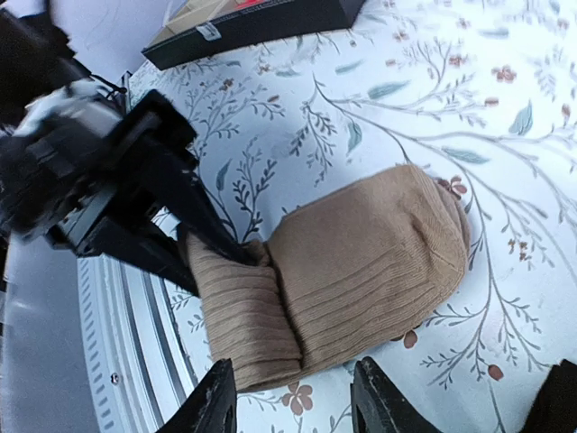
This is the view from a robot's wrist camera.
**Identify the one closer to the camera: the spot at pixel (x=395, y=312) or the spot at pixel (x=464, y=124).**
the spot at pixel (x=395, y=312)

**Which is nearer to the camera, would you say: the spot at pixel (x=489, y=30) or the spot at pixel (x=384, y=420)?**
the spot at pixel (x=384, y=420)

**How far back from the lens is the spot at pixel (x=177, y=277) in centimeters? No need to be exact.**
about 14 cm

